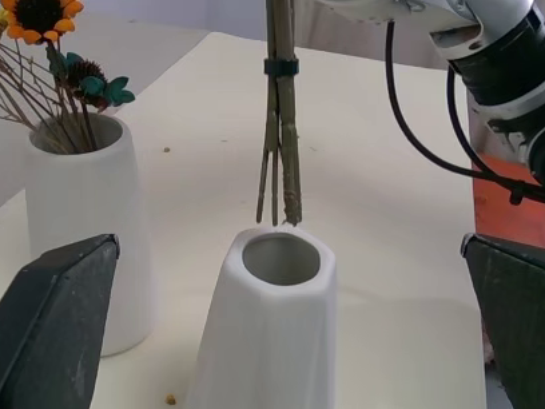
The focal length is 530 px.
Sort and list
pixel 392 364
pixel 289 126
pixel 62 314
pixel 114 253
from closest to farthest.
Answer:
pixel 62 314 → pixel 114 253 → pixel 289 126 → pixel 392 364

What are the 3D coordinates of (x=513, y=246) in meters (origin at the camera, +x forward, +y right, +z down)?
(0.094, 0.042, 0.007)

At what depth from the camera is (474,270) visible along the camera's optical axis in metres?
0.10

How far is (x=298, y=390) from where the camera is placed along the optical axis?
19.3 cm

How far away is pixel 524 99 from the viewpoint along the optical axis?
319mm

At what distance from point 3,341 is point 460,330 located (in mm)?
335

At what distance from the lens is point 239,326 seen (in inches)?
7.25

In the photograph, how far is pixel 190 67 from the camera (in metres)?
0.68

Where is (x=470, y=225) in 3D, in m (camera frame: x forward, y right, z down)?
(0.453, 0.166, 0.018)

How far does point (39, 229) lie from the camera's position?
25.4cm

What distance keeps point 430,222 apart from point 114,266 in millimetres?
384

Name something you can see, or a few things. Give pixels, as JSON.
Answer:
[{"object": "taller round white vase", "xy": [87, 226]}]

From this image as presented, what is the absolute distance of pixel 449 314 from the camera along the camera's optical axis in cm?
36.3

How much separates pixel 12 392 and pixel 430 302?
1.127 ft

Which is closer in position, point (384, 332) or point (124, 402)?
point (124, 402)

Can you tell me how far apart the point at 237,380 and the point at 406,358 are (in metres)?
0.17

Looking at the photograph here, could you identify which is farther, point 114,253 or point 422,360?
point 422,360

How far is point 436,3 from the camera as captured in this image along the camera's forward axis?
28.3 cm
